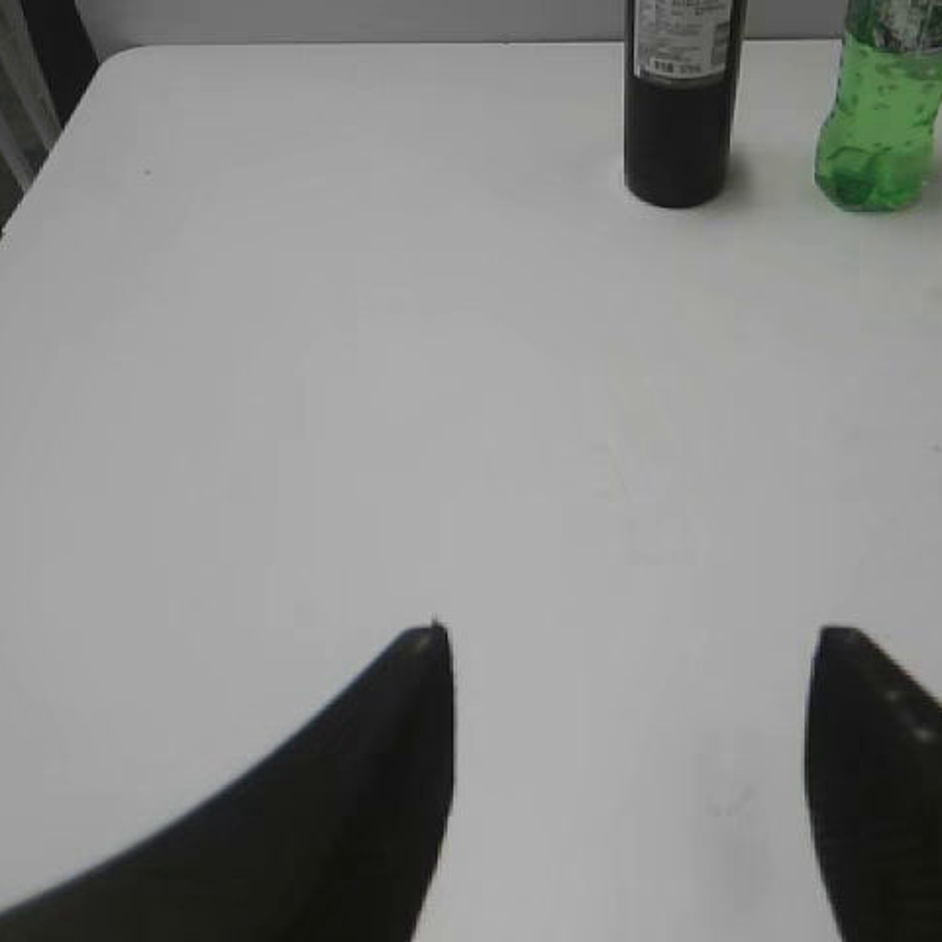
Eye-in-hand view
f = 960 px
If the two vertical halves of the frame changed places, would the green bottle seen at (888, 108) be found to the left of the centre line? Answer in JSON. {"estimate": "yes"}
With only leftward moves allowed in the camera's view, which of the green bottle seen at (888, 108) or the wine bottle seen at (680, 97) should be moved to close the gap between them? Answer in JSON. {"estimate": "the green bottle"}
